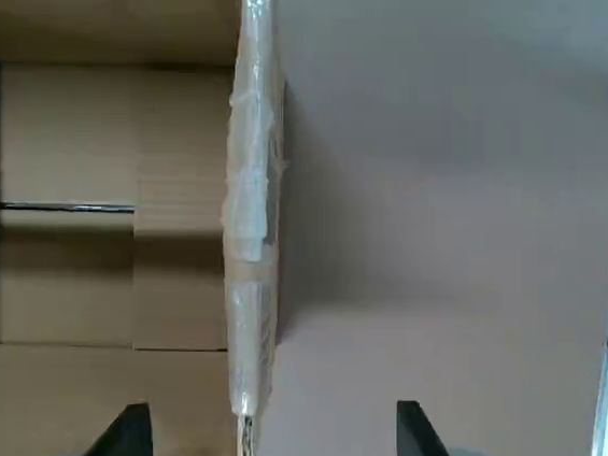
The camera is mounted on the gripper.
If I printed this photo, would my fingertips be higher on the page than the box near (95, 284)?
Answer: no
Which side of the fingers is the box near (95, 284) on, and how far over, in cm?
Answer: left 15.9
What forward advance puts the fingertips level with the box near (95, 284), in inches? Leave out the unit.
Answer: 7.2
